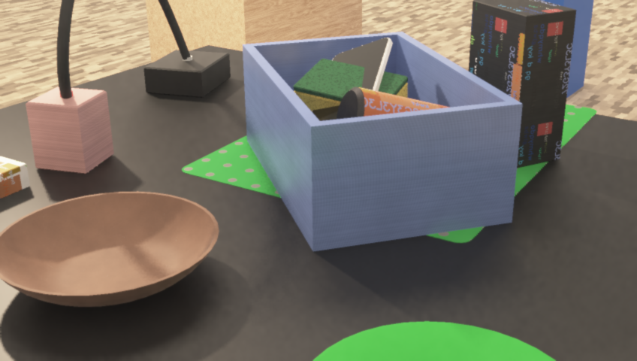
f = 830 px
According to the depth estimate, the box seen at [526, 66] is 87.9 centimetres from the camera.
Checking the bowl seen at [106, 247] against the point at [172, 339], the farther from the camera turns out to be the bowl seen at [106, 247].
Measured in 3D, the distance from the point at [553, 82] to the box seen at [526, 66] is 4.4 centimetres.
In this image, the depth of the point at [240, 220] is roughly 81.3 centimetres.
